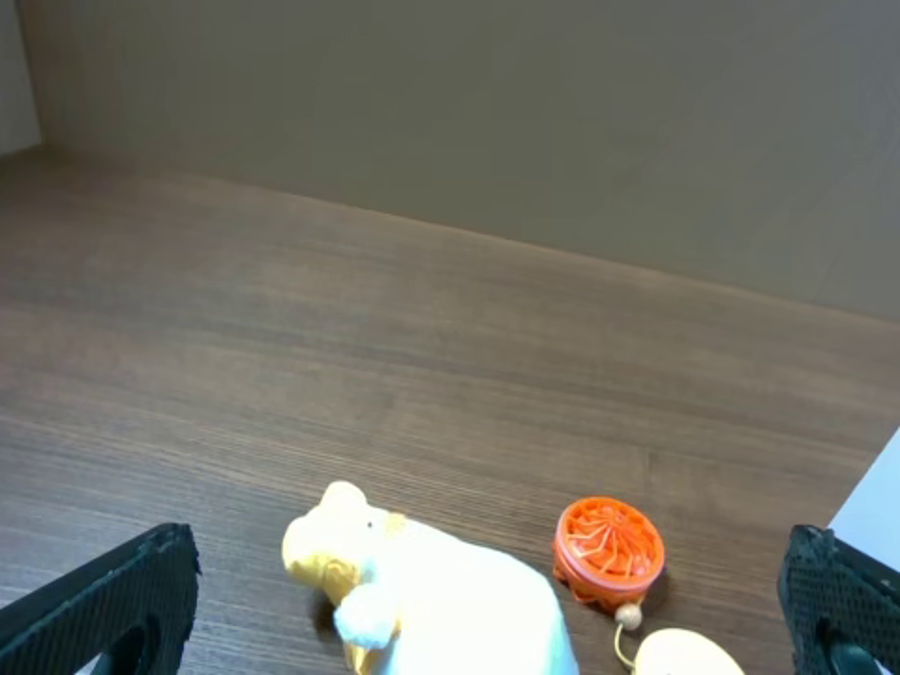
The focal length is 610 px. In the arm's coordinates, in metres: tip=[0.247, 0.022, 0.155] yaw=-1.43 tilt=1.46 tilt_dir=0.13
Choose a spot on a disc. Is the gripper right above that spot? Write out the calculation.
Disc: at (604, 546)
Spot straight below the gripper: below the picture
Gap right in the picture ≈ 0.079 m
Gap up in the picture ≈ 0.127 m
Picture right, in the arm's axes = (cos(yaw), sin(yaw)) = (cos(-1.43), sin(-1.43)) = (0.140, -0.990)
Picture up, in the arm's axes = (-sin(yaw), cos(yaw)) = (0.990, 0.140)
Move = gap right * picture right + gap up * picture up = 0.079 * (0.140, -0.990) + 0.127 * (0.990, 0.140) = (0.137, -0.060) m
Goal = tip + move = (0.247, 0.022) + (0.137, -0.060) = (0.384, -0.038) m
Distance to move = sqrt(0.137^2 + (-0.060)^2) = 0.150 m
Lined up (within 0.02 m)? 0.150 >= 0.02, so no
